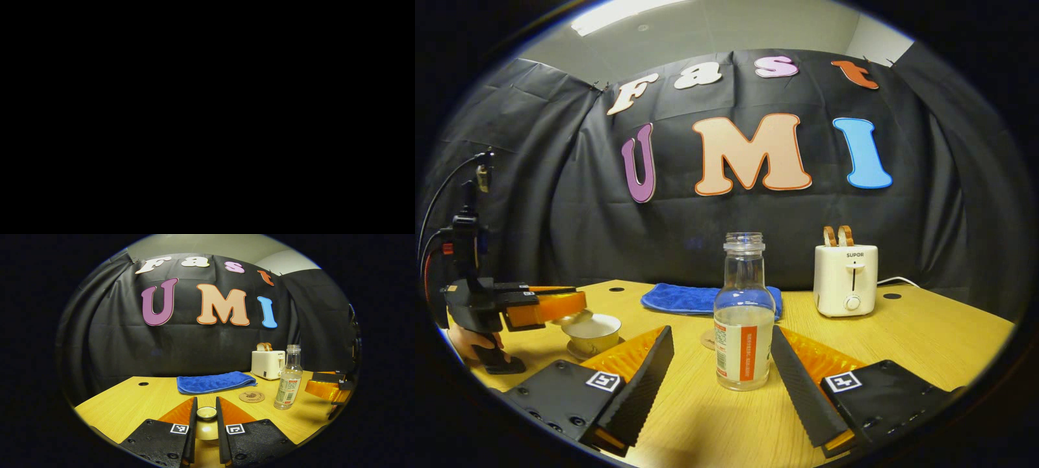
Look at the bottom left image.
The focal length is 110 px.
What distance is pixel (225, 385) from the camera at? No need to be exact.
385 mm
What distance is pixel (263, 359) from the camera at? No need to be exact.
495 mm
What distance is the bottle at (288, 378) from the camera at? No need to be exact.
186 mm
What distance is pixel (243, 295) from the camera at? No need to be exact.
593 mm
